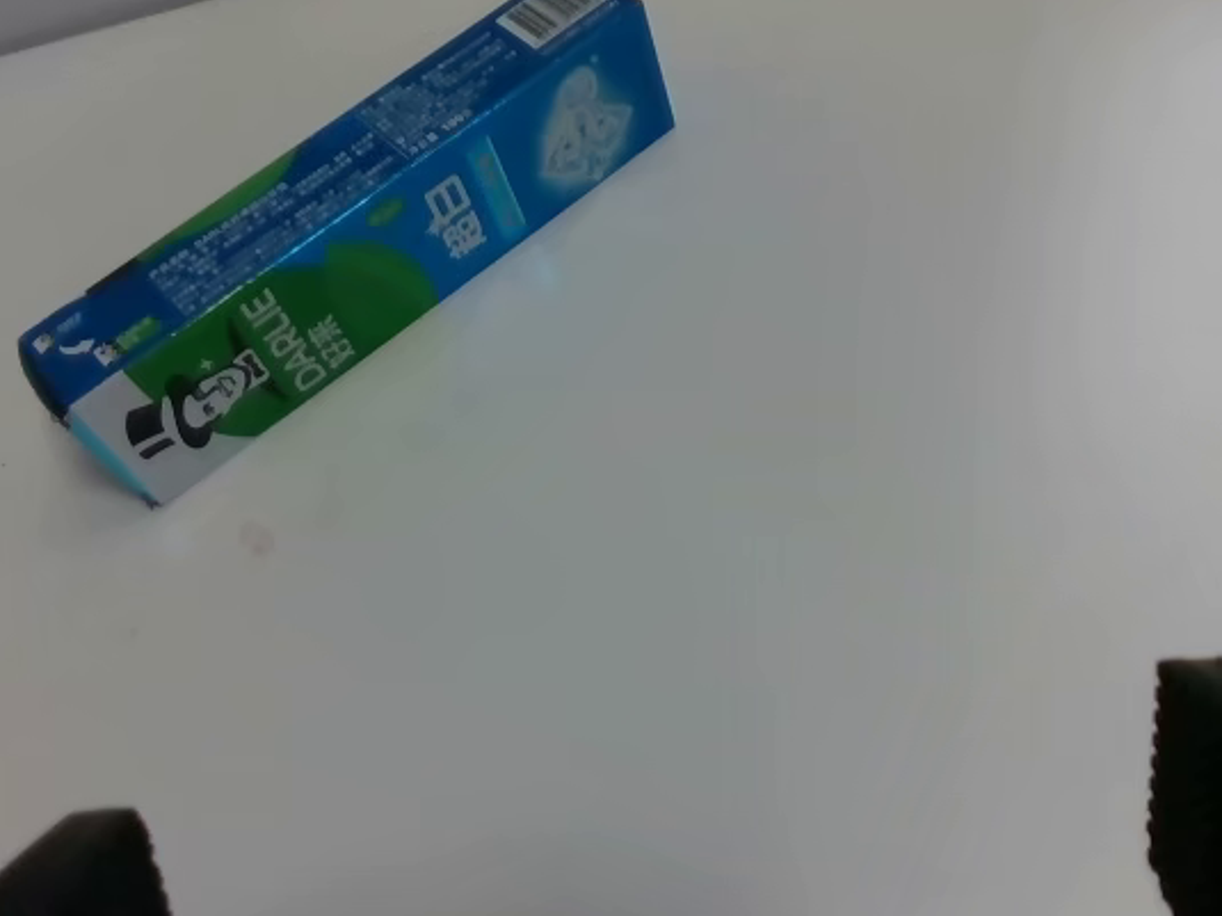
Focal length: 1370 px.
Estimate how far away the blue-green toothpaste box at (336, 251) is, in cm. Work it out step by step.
Real span ~ 25.1 cm
Edge pixels: (74, 433), (650, 34)
Span in the image = sqrt((650 - 74)**2 + (433 - 34)**2) = 701 px
Depth = focal length * real span / span in the image = 1370 * 25.1 / 701 = 49.1 cm
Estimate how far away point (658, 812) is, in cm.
38.6
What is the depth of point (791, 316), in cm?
49.6
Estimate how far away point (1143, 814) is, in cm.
37.1
